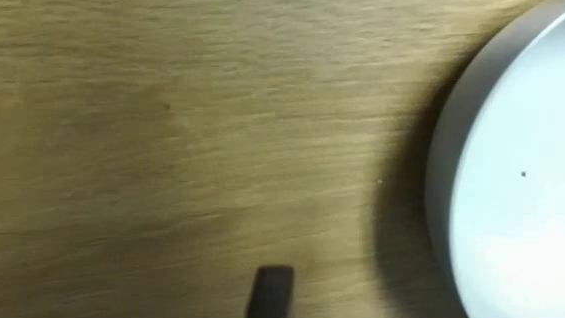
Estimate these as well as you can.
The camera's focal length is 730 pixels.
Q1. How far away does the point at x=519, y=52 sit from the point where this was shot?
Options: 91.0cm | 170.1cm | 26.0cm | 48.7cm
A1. 26.0cm

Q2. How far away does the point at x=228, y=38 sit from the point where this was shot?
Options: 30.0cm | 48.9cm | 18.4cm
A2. 30.0cm

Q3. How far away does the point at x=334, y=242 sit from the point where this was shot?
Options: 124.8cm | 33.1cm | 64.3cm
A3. 33.1cm

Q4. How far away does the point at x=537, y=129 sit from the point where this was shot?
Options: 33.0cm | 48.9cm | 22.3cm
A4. 33.0cm

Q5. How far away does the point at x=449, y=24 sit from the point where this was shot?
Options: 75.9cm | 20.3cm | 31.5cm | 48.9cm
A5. 31.5cm

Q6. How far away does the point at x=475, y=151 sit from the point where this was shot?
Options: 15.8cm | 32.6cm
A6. 32.6cm

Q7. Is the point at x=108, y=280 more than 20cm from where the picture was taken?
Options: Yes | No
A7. Yes

